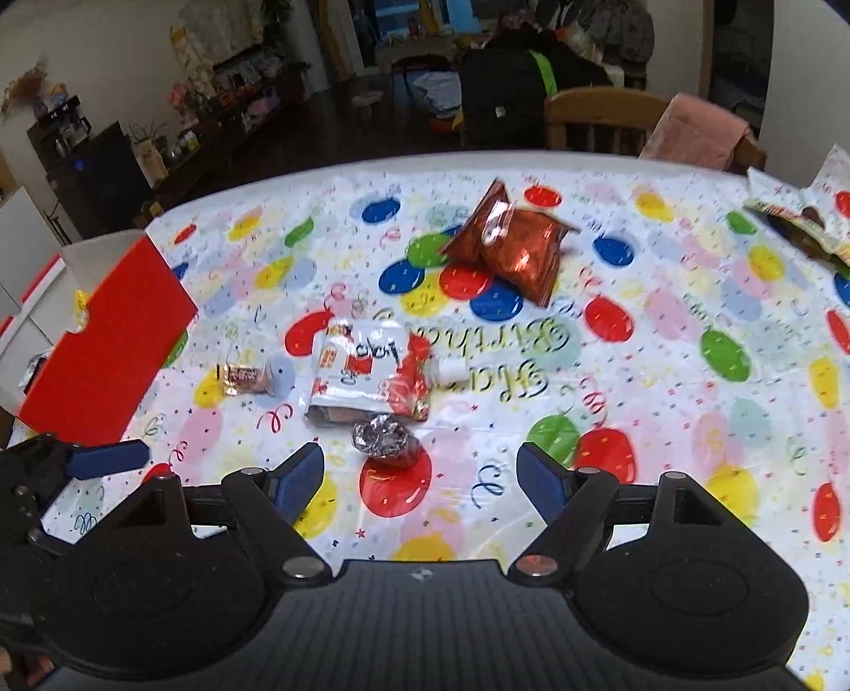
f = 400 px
Input: From where the camera stands, is the white packet or the foil sweet closer? Answer in JSON.
Output: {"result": "foil sweet"}
Input: What is the longest measurement of the foil sweet? Measure in cm. A rough figure will do. Answer in JSON.
Output: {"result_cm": 4}
Input: I'm wondering whether the foil sweet is less wide than 4 cm. Answer in JSON.
Output: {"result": true}
Input: Camera-to-red box range? Measure in cm. A rough figure will do. Answer in JSON.
Output: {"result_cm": 26}
